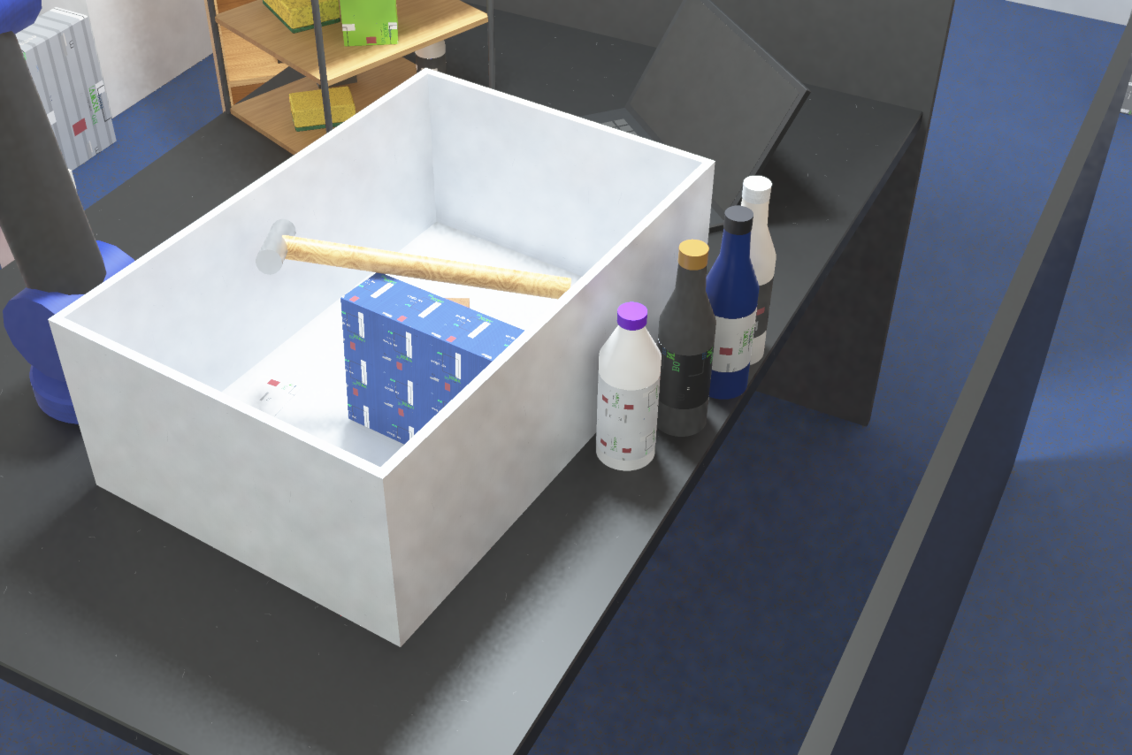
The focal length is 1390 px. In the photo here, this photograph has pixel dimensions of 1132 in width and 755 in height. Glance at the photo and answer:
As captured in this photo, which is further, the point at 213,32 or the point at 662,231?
the point at 213,32

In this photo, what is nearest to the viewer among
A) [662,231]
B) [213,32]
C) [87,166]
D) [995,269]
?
[662,231]

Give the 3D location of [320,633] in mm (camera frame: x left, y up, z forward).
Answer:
(232, -242, 1309)

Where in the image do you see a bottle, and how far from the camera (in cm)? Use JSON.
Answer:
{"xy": [733, 305], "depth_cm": 148.6}

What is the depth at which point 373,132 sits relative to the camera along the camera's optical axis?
1643 mm

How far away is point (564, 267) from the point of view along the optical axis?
1753 mm

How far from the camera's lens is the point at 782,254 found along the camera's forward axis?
1791 mm

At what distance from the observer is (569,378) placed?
1.412 metres

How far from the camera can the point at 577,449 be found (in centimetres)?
150.0

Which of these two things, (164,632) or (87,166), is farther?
(87,166)

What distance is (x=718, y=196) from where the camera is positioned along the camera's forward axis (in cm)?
184.3

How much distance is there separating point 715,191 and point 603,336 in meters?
0.477

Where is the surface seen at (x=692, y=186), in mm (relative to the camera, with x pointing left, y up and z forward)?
(-139, 209, 1515)

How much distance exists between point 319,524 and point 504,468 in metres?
0.197

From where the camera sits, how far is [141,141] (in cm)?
321.5

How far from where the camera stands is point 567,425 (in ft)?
4.762

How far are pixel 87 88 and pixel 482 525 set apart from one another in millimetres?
2123

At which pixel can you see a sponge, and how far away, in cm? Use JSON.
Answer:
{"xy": [312, 108], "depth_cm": 198.5}

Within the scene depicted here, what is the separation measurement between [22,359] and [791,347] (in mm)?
1334
